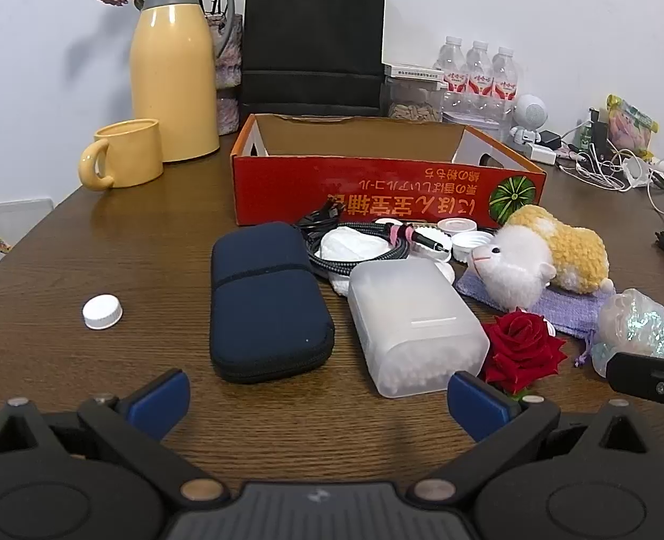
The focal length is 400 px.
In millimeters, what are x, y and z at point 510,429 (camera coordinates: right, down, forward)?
(41, 36, 79)

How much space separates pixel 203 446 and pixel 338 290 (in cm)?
15.1

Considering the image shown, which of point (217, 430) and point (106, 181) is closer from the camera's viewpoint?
point (217, 430)

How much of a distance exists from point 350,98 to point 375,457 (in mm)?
649

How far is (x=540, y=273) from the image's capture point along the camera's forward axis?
0.838 ft

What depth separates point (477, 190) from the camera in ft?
1.254

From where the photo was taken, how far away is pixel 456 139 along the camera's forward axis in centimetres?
57.8

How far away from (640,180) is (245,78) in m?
0.879

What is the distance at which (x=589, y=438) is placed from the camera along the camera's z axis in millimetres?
68

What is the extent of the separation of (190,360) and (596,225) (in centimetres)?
53.1

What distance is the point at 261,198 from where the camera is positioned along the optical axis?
1.203 ft

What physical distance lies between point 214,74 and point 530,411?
0.630m

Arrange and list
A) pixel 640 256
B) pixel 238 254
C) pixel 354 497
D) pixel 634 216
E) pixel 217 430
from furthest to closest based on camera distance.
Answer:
pixel 634 216
pixel 640 256
pixel 238 254
pixel 217 430
pixel 354 497

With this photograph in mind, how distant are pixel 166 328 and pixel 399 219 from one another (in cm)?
25.0

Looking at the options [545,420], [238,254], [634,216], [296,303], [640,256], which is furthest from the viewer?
[634,216]

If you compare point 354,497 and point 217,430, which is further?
point 217,430

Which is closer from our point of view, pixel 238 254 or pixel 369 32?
pixel 238 254

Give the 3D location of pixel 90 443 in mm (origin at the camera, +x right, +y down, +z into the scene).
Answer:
(-60, 43, 78)

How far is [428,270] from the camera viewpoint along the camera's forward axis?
25.5 cm

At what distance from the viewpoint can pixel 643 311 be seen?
20.1cm

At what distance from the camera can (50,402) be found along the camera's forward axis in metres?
0.184

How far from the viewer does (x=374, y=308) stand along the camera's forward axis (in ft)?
0.719

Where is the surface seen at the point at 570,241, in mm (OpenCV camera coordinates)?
(199, -25, 286)
